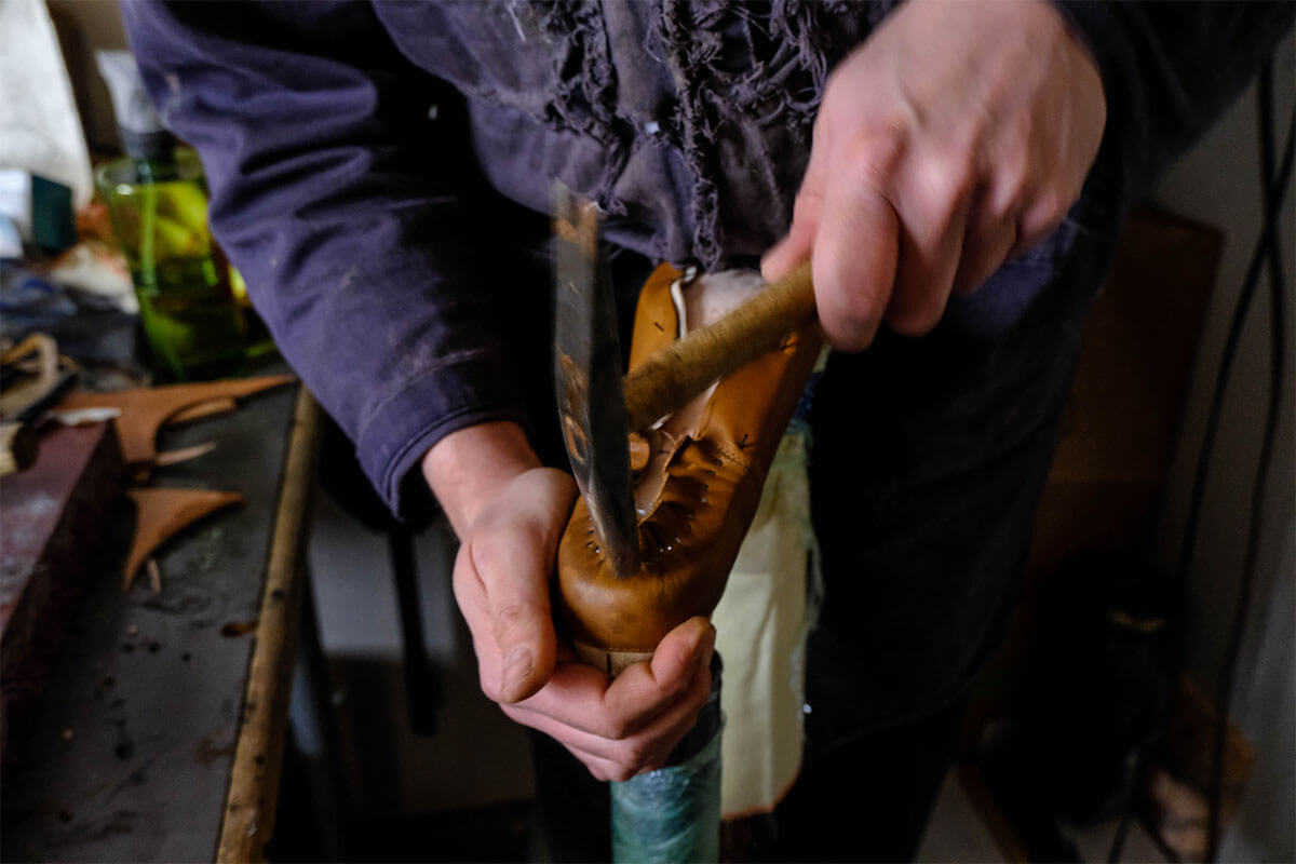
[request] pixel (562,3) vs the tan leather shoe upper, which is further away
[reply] pixel (562,3)
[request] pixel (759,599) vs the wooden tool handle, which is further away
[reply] pixel (759,599)
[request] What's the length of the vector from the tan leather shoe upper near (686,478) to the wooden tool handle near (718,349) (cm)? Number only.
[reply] 4.9
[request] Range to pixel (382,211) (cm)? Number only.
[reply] 57.4
